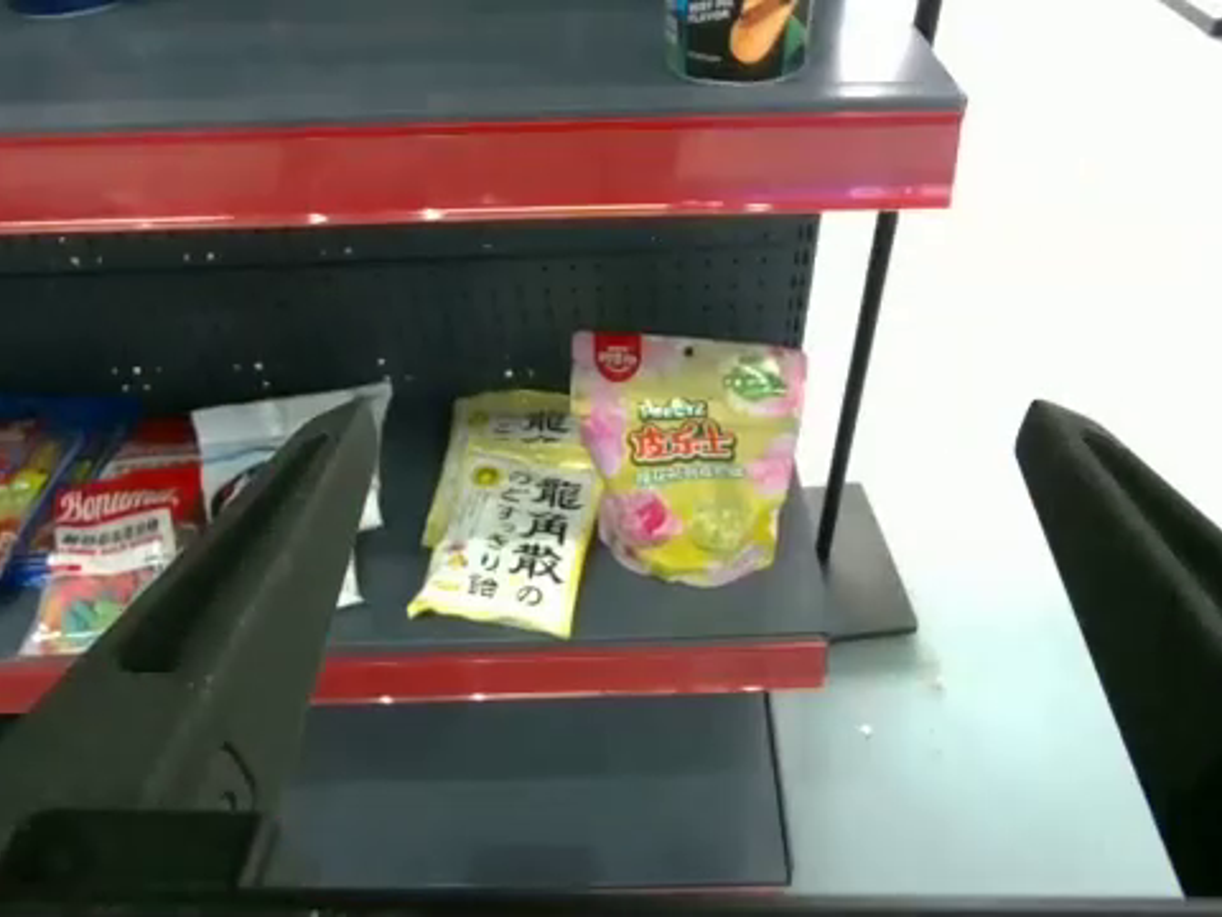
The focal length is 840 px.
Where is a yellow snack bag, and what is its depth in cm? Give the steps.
Location: (686, 403)
Edge pixels: (590, 453), (793, 470)
Span in the image = √((793 − 590)² + (470 − 453)²) = 204 px
Real span ≈ 15.3 cm
Depth = focal length × real span ÷ span in the image = 840 × 15.3 ÷ 204 = 63.0 cm
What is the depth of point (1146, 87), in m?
2.421
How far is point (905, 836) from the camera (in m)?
1.030
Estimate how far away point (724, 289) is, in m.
0.778
